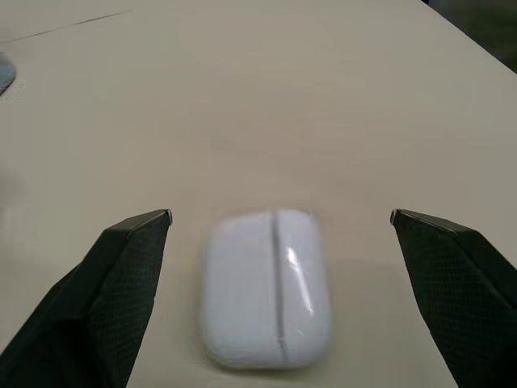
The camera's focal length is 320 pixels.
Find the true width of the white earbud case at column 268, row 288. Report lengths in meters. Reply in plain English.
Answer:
In reality, the white earbud case at column 268, row 288 is 0.040 m wide.
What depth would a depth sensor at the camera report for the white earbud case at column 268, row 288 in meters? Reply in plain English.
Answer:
By my estimate, the white earbud case at column 268, row 288 is 0.098 m from the camera.
